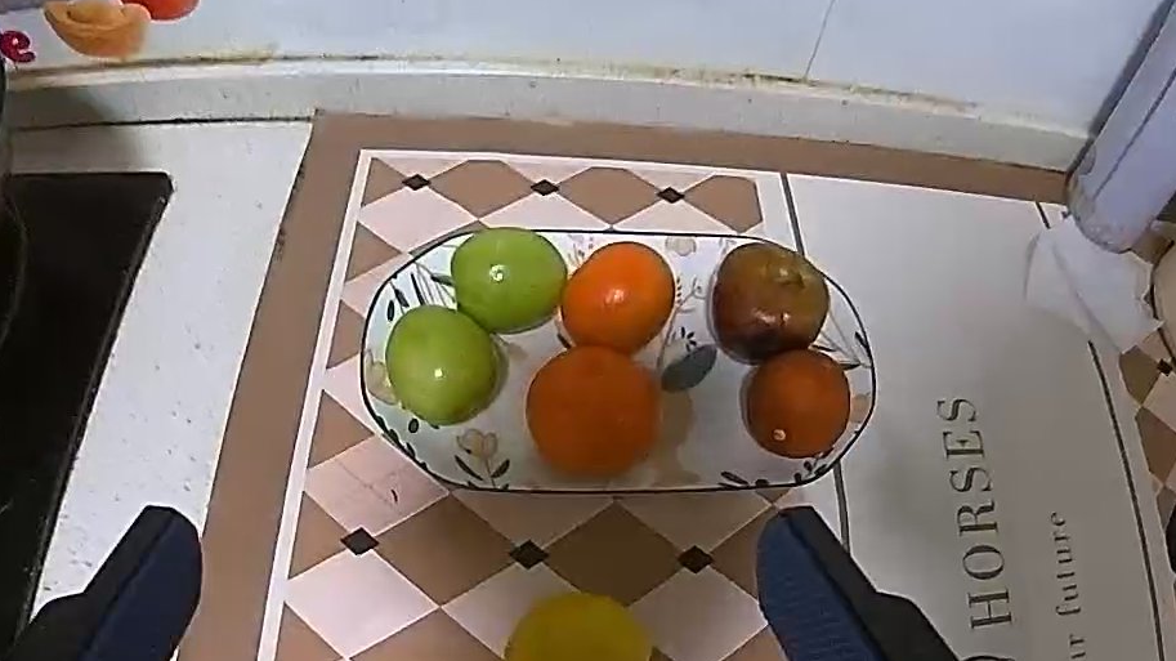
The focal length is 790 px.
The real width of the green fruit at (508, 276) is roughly 6 cm.
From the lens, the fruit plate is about 39 cm away.
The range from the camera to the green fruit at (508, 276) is 40 cm.
